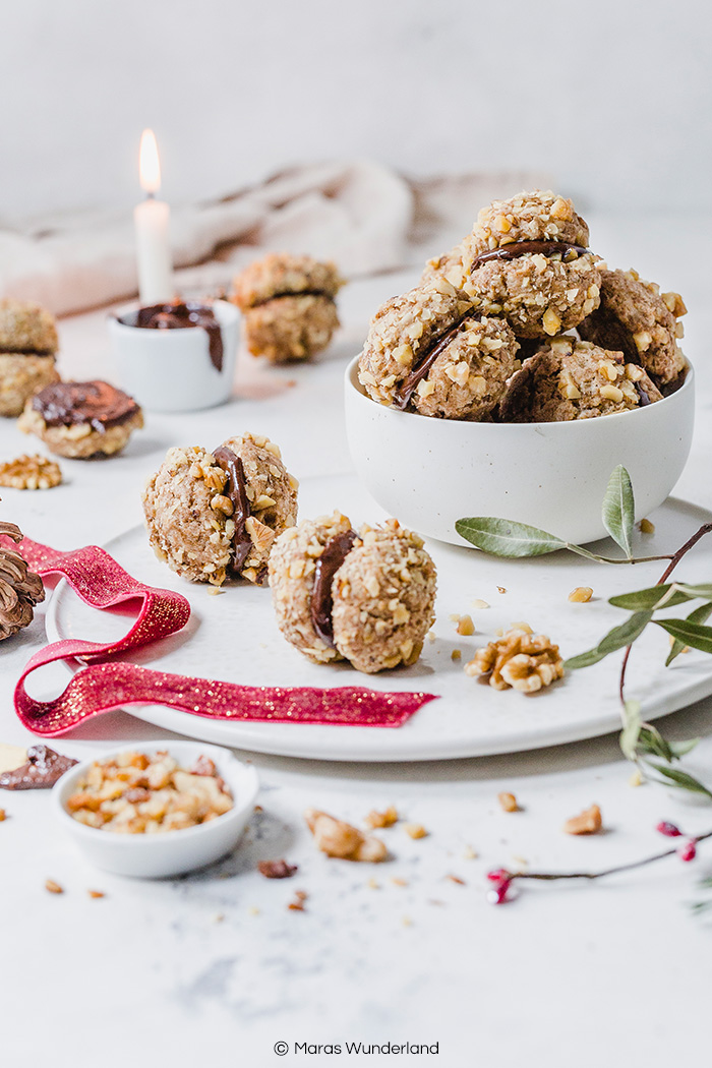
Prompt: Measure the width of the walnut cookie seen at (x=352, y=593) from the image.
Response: 4.7 centimetres

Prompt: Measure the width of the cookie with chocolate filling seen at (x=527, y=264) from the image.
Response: 4.4 centimetres

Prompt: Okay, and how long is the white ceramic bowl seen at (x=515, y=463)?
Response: 9.9 centimetres

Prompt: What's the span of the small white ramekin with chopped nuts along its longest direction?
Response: 4.9 centimetres

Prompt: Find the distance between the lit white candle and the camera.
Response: 86.9 centimetres

